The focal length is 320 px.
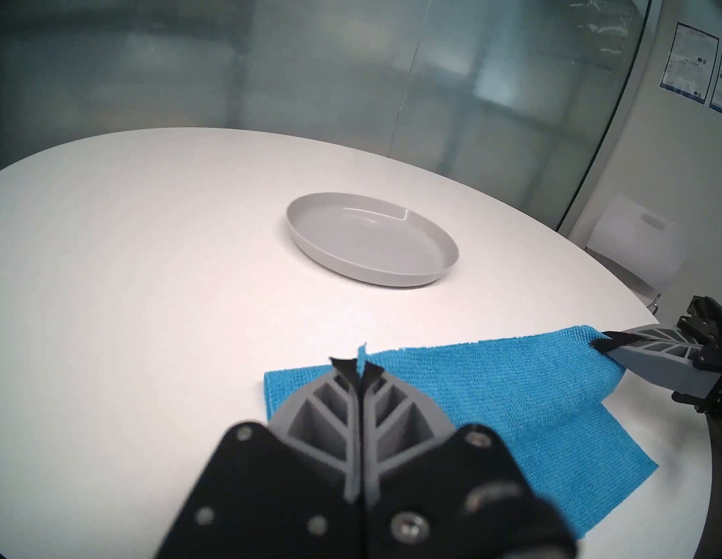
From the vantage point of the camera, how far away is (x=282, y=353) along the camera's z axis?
0.19 m

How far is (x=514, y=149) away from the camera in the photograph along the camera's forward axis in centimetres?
126.7

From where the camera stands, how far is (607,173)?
5.189 feet

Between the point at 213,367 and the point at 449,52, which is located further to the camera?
the point at 449,52

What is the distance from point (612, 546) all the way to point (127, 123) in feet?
3.26

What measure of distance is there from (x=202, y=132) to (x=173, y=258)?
0.47m

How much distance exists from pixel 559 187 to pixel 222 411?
189.9 centimetres

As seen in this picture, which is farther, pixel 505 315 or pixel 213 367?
pixel 505 315

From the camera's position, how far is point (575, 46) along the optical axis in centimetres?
108.8

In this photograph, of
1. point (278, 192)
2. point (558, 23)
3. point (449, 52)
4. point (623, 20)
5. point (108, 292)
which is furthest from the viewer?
point (623, 20)

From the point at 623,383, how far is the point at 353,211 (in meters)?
0.33

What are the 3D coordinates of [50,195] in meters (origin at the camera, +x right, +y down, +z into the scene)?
(-0.319, -0.088, 0.276)

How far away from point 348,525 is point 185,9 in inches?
35.46

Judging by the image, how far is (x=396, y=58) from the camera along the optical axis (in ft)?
2.77

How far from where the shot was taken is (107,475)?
110mm

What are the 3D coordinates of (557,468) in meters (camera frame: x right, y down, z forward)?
(0.112, 0.107, 0.164)

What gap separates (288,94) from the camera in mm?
792

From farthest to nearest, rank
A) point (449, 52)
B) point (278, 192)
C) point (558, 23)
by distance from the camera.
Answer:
point (558, 23) > point (449, 52) > point (278, 192)

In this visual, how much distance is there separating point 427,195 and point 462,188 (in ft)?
0.57

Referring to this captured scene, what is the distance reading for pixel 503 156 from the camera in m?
1.26

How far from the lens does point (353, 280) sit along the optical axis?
0.28 meters

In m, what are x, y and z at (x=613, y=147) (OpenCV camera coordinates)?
(1.356, -0.711, 1.535)

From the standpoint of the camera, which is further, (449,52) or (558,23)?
(558,23)
